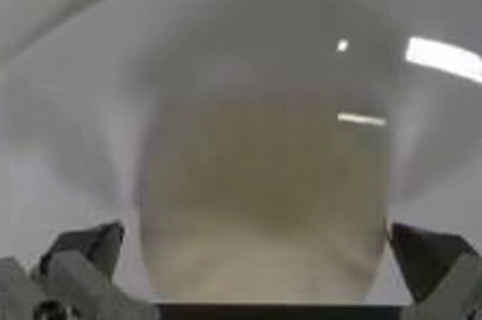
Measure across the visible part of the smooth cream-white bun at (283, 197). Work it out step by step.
Actual span ≈ 8.6 cm
Edges: (136, 197), (388, 197)
Span in pixels = 388 - 136 = 252 px
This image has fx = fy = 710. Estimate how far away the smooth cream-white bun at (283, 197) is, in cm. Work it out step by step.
Depth = focal length * actual span / span in pixels = 710 * 8.6 / 252 = 24.2 cm
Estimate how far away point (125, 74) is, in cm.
23.1
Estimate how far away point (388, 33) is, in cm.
23.1
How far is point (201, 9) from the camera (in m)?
0.229
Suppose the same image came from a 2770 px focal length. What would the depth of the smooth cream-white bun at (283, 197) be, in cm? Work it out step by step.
Depth = focal length * actual span / span in pixels = 2770 * 8.6 / 252 = 94.5 cm
